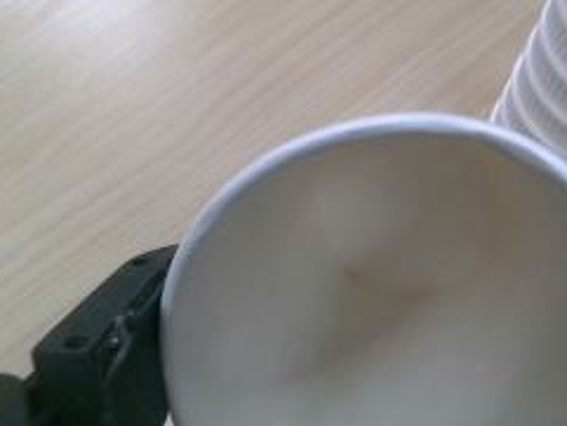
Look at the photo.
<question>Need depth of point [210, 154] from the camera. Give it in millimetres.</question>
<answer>259 mm.</answer>
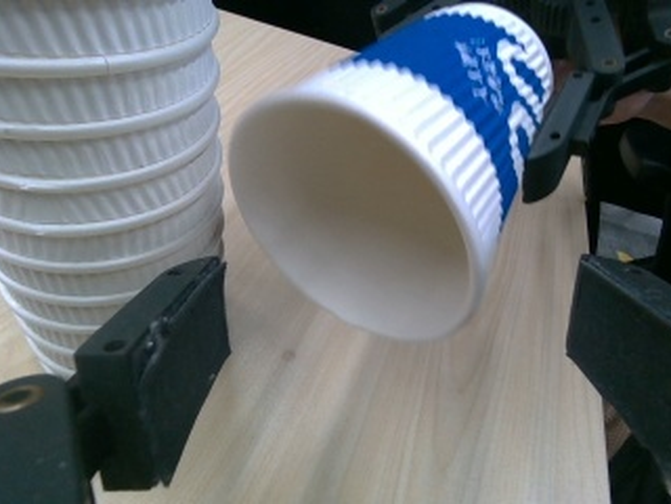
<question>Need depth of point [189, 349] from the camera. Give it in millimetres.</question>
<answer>81 mm.</answer>
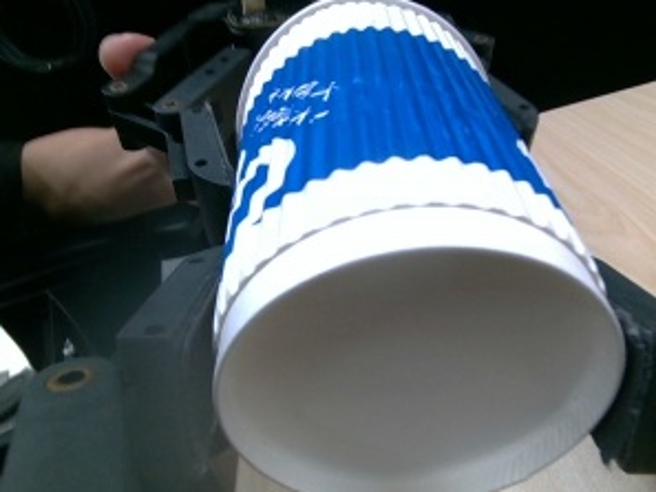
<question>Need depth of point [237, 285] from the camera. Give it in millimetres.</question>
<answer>61 mm.</answer>
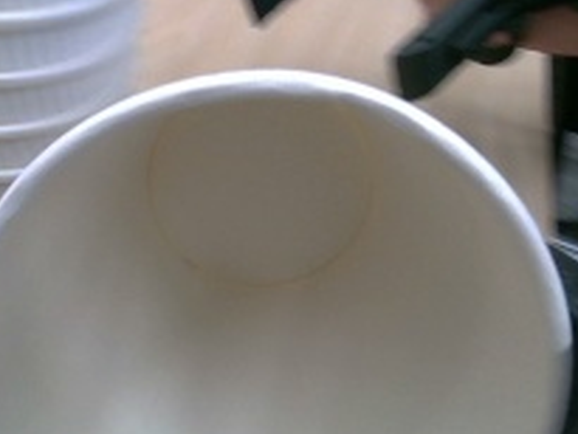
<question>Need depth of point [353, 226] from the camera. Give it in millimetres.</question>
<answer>136 mm.</answer>
